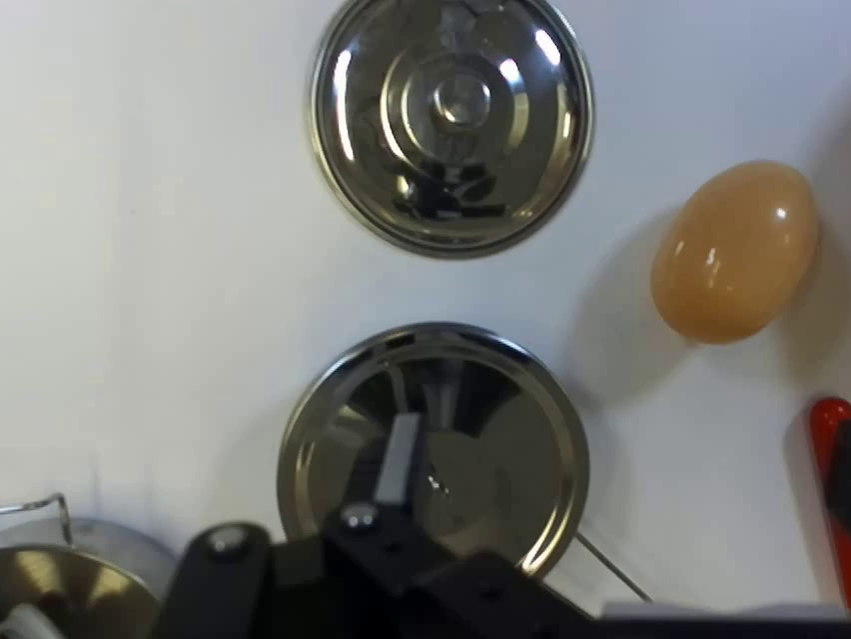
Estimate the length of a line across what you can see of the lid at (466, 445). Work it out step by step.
Physical span: about 9.7 cm
Opposite edges: (290, 417), (588, 465)
Apparent span = sqrt((588 - 290)^2 + (465 - 417)^2) = 302 px
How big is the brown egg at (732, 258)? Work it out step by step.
Physical span: about 6.2 cm
Opposite edges: (680, 335), (794, 169)
Apparent span = sqrt((794 - 680)^2 + (335 - 169)^2) = 201 px
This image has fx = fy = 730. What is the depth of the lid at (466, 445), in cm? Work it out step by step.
Distance = focal length * physical span / apparent span = 730 * 9.7 / 302 = 23.4 cm
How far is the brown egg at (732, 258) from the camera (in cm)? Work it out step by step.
Distance = focal length * physical span / apparent span = 730 * 6.2 / 201 = 22.5 cm
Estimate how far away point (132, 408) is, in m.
0.24
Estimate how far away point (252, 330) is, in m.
0.24
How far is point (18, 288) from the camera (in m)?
0.23
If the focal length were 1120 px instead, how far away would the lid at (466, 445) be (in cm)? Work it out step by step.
Distance = focal length * physical span / apparent span = 1120 * 9.7 / 302 = 36.0 cm
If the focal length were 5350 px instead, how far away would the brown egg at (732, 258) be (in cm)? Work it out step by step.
Distance = focal length * physical span / apparent span = 5350 * 6.2 / 201 = 165.0 cm
